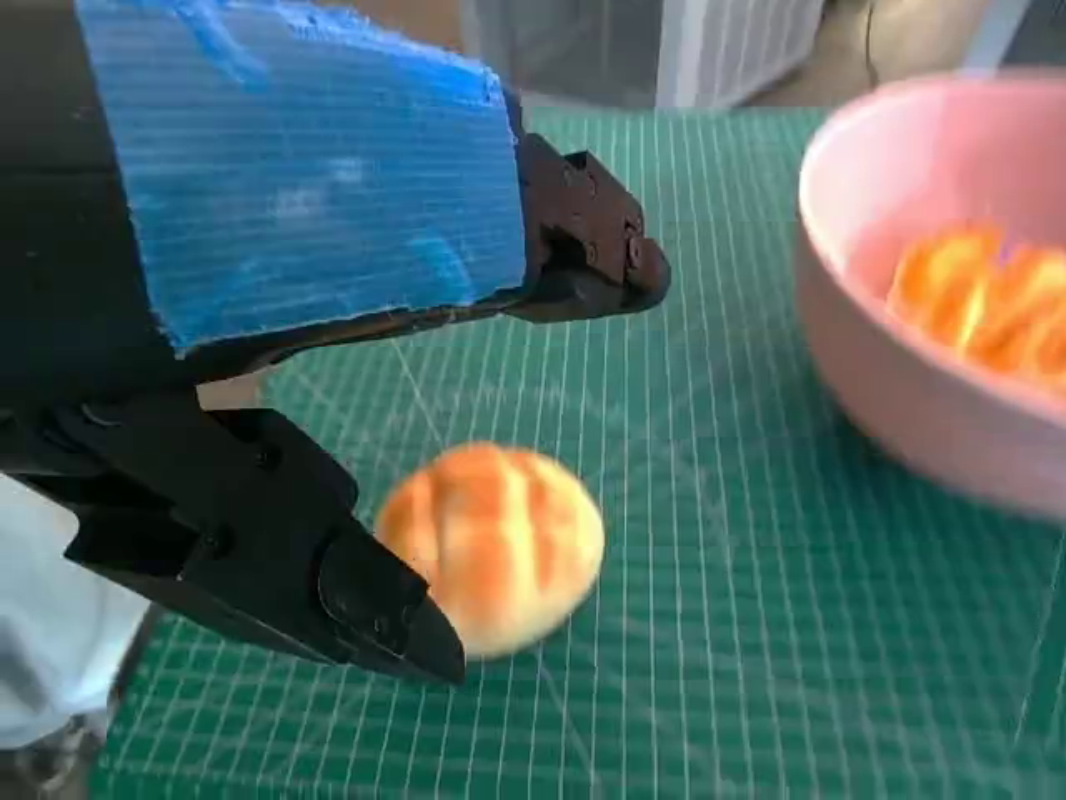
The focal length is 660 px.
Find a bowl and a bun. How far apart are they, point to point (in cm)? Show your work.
Bowl: at (900, 385), depth ≈ 19.6 cm
Bun: at (493, 544), depth ≈ 20.5 cm
Offset across the image ≈ 13.3 cm
Depth offset = 20.5 − 19.6 = 0.9 cm
Straight-line distance = √(offset across the image² + depth offset²) = √(13.3² + 0.9²) = 13.3 cm
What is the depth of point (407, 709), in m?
0.218
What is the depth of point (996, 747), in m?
0.200
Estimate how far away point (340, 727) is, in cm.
21.6
